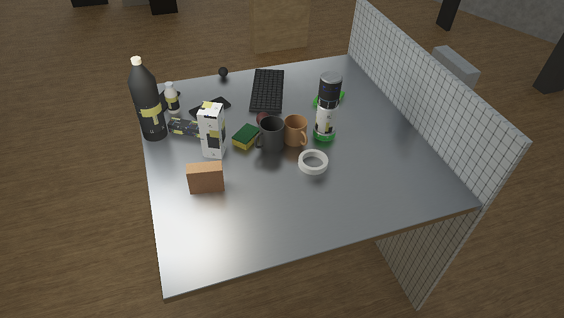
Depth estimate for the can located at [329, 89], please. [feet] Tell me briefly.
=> Close to 4.1 feet.
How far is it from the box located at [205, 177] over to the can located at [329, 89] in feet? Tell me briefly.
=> That's roughly 1.6 feet.
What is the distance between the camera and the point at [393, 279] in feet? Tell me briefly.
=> 6.2 feet from the camera.
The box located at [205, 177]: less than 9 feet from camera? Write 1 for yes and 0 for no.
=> 1
